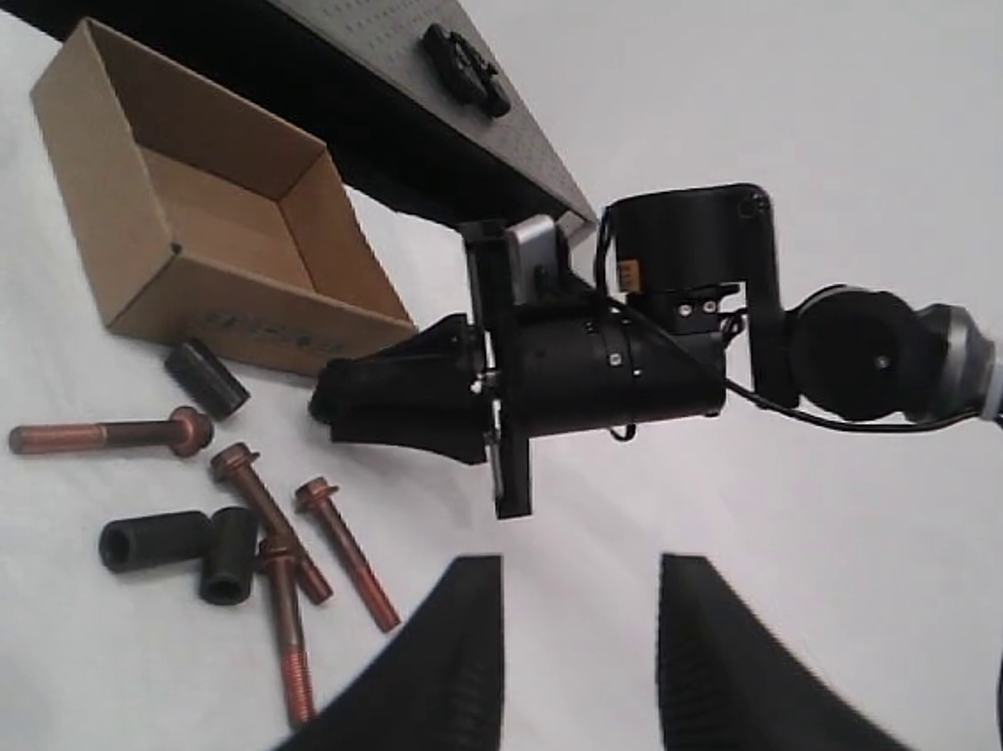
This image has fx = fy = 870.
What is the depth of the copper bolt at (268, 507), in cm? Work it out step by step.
Real size ~ 7.1 cm
Edges: (224, 450), (331, 587)
Apparent size = sqrt((331 - 224)**2 + (587 - 450)**2) = 174 px
Depth = focal length * real size / apparent size = 870 * 7.1 / 174 = 35.5 cm
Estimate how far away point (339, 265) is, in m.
0.503
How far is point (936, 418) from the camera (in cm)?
38.3
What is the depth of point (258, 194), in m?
0.524
